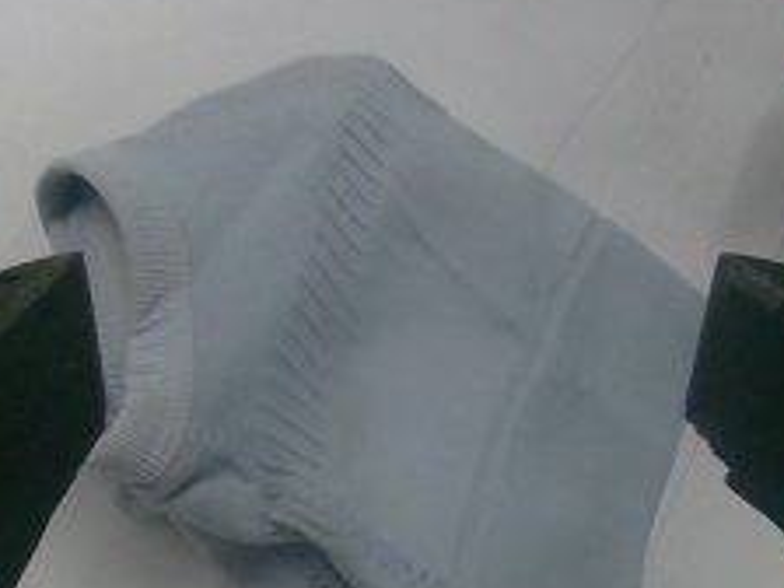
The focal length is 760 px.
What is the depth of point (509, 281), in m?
0.212
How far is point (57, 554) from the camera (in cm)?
19.0
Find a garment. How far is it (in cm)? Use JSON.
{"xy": [400, 341], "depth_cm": 19.4}
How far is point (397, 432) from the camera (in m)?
0.180
